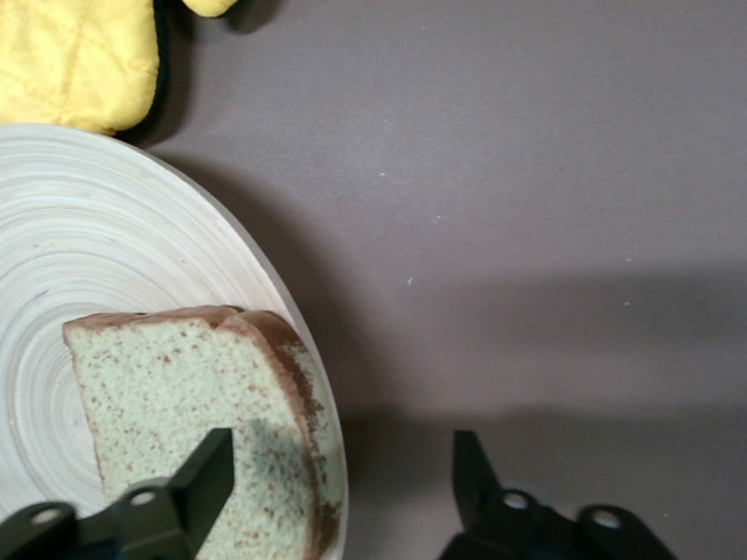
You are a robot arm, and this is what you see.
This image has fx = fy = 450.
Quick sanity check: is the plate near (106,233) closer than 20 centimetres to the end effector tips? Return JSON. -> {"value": true}
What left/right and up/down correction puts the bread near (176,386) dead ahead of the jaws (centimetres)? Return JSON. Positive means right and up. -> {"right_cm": -6.9, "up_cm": 1.6}
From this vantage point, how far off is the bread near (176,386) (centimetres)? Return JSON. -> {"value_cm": 18.0}
